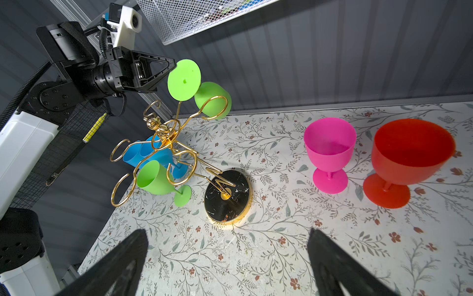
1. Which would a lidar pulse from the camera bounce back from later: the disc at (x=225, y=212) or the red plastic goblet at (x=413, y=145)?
the disc
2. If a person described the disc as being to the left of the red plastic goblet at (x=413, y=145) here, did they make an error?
no
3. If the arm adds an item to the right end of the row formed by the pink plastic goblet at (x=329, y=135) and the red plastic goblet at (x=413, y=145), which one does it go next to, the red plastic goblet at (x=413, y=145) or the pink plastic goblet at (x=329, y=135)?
the red plastic goblet
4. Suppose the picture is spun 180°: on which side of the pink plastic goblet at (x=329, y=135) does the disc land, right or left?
right
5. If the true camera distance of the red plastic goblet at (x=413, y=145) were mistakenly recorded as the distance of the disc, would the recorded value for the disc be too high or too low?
too low
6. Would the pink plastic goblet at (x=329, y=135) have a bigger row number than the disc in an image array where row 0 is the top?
no
